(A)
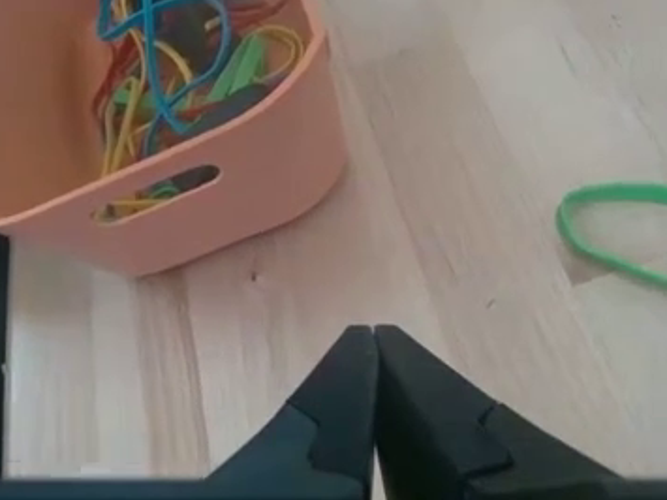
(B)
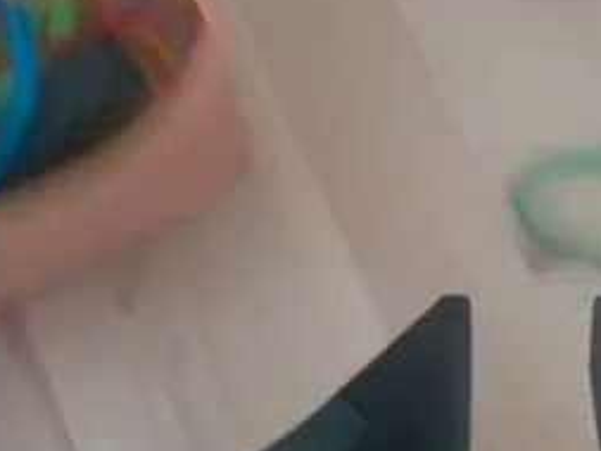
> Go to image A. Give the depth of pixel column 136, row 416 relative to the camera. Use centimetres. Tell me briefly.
Close to 23.5 centimeters.
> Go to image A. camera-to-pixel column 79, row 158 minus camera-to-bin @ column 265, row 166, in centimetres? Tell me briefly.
Depth difference is 8.3 centimeters.
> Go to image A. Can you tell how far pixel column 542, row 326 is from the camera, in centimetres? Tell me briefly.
I'd estimate 20.4 centimeters.
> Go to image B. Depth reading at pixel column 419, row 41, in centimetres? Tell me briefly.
Its depth is about 24.2 centimeters.
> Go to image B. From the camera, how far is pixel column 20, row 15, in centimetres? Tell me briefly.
Roughly 22.3 centimeters from the viewpoint.
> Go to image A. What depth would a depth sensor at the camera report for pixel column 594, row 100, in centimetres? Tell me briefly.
Maybe 23.4 centimeters.
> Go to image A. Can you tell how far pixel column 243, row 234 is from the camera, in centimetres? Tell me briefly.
Roughly 24.0 centimeters.
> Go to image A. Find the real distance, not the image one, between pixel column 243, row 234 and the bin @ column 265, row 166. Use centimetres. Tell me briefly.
I'd say 4.7 centimeters.
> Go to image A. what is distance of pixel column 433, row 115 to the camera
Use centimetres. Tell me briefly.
Roughly 25.3 centimeters.
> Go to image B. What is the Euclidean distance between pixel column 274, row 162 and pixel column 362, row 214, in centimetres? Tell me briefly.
Somewhere around 3.2 centimeters.
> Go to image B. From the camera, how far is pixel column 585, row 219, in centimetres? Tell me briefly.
22.1 centimeters.
